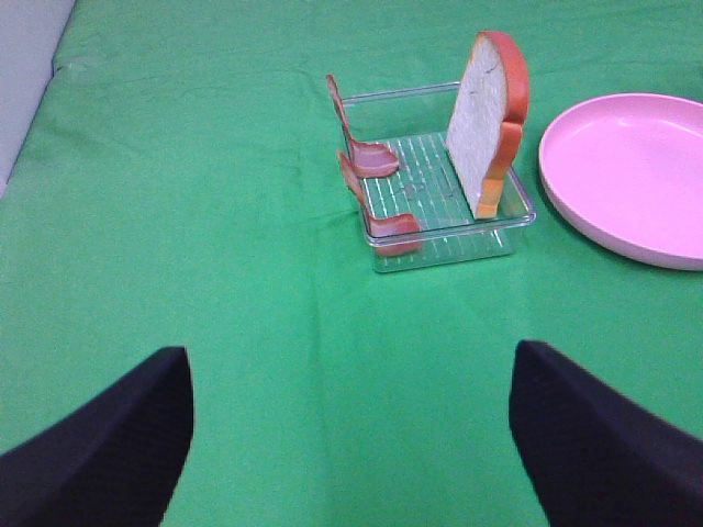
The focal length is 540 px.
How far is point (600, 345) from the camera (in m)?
0.395
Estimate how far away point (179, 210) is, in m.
0.503
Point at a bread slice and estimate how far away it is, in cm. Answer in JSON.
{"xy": [484, 136], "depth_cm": 42.0}
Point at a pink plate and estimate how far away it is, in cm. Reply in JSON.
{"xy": [621, 156], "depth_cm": 51.7}
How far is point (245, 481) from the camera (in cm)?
34.2
